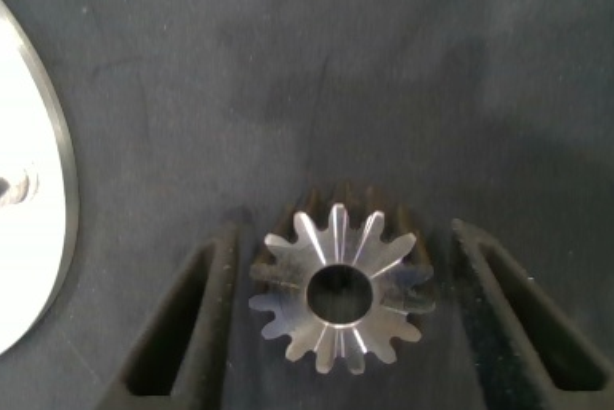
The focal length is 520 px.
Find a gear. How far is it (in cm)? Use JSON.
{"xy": [342, 299], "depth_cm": 12.6}
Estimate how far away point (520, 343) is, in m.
0.085
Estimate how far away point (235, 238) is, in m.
0.118
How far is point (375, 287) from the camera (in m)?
0.117
